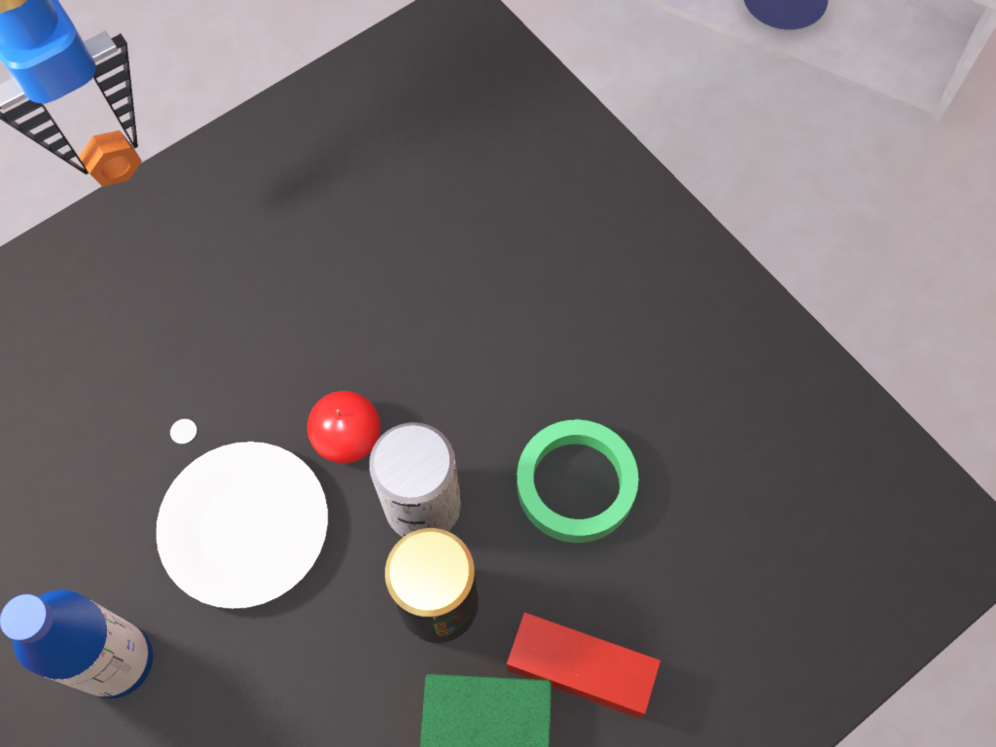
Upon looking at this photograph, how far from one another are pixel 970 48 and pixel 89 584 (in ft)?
5.796

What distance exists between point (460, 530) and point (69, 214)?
0.502 meters

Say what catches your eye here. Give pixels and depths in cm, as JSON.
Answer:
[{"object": "plate", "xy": [241, 524], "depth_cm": 93.9}, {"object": "can", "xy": [415, 479], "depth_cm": 83.0}]

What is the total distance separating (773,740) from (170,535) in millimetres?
523

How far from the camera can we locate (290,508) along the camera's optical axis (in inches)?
37.18

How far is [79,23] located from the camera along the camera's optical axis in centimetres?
220.1

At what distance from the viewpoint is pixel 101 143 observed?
34.18 inches

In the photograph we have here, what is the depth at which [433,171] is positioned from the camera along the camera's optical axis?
1.085m

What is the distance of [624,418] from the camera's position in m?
0.979

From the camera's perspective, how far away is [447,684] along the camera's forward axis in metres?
0.856

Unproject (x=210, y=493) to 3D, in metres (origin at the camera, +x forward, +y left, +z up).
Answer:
(0.948, 0.250, -0.104)

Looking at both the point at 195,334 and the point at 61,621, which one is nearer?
the point at 61,621

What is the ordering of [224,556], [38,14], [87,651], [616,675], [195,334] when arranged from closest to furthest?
1. [38,14]
2. [87,651]
3. [616,675]
4. [224,556]
5. [195,334]

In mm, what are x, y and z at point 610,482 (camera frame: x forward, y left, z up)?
(955, -98, -96)

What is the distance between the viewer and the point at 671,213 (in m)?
1.063

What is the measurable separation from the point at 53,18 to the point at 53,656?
0.433 m

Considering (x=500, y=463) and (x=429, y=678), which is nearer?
(x=429, y=678)

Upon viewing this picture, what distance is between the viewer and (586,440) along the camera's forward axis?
95.7 cm
